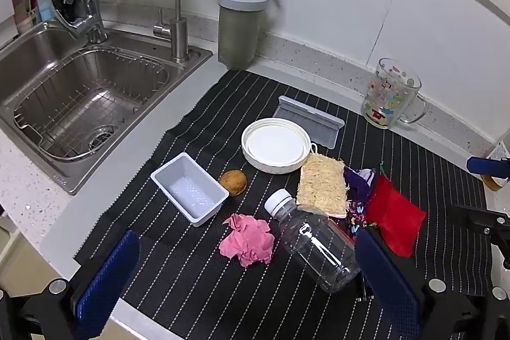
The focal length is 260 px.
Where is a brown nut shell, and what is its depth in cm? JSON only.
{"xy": [232, 182], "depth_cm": 31.2}
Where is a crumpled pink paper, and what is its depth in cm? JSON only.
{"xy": [247, 239], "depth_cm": 25.3}
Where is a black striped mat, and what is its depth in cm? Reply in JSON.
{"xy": [203, 299], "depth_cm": 24.0}
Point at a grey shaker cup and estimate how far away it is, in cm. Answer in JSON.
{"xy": [241, 30], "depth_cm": 42.2}
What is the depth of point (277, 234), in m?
0.295
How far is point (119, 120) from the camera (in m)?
0.571
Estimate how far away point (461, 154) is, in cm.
43.3
